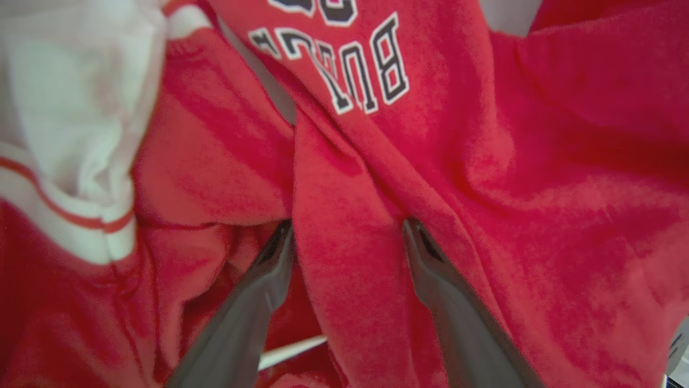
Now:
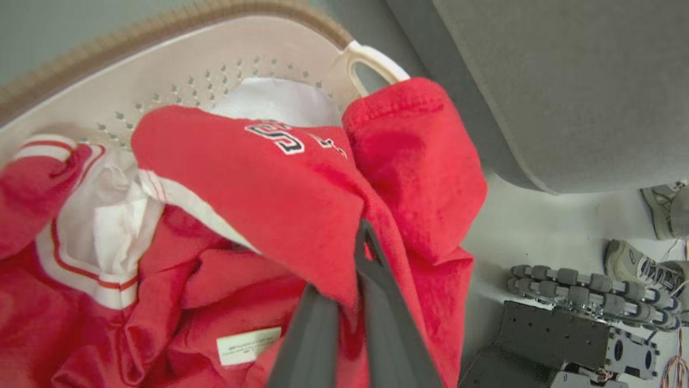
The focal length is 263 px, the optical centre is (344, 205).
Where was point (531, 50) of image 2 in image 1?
out of view
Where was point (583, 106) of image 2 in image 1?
out of view
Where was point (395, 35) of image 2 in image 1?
out of view
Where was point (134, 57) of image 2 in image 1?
out of view
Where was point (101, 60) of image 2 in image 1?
out of view
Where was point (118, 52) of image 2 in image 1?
out of view
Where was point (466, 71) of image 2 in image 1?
out of view
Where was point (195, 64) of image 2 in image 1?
out of view
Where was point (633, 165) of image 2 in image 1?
out of view
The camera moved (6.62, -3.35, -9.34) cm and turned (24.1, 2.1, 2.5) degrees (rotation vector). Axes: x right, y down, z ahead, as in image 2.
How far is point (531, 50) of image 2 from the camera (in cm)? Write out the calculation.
Match in image 1: out of view, so can't triangulate
Depth by eye ≈ 22.7 cm
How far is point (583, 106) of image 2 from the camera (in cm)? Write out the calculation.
Match in image 1: out of view, so can't triangulate
Depth by eye ≈ 22.8 cm
